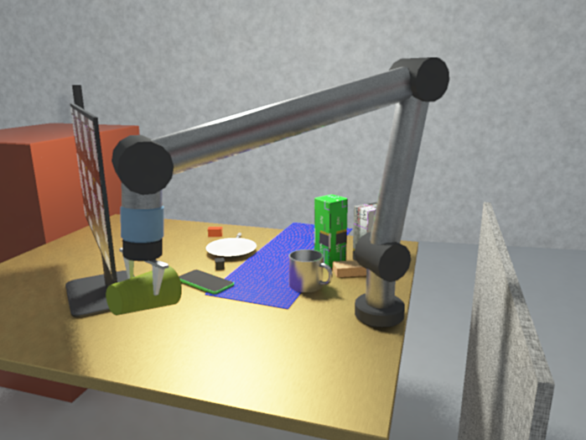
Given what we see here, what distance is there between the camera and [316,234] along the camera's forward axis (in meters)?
1.358

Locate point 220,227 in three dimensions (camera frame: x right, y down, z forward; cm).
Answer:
(-24.9, 2.7, 162.5)

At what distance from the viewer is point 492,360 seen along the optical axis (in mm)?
1033

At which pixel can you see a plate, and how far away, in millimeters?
(230,247), 1507 millimeters

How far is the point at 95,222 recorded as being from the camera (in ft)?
3.671

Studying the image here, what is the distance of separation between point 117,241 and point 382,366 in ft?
3.413

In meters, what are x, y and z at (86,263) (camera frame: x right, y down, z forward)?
(-0.609, 0.127, 1.406)

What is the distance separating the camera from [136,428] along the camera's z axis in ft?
6.190

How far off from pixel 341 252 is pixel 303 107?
0.604m

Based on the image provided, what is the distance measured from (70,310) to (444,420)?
1.510 m

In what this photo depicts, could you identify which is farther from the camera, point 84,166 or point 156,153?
point 84,166

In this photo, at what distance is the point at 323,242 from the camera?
1.341m

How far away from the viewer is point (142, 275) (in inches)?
32.41

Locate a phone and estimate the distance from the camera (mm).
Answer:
[206,281], 1249 mm

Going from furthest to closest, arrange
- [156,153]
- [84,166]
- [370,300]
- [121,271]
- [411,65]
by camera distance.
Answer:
[121,271]
[84,166]
[370,300]
[411,65]
[156,153]

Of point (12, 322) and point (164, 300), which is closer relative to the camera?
point (164, 300)

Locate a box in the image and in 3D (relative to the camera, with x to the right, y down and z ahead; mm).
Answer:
(348, 269), at (151, 133, 1291)

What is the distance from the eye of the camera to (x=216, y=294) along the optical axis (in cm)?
119.6

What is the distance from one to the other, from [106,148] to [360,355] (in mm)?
1619

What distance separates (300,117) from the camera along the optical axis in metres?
0.844

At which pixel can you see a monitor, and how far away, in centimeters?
(96, 210), 103.8 centimeters
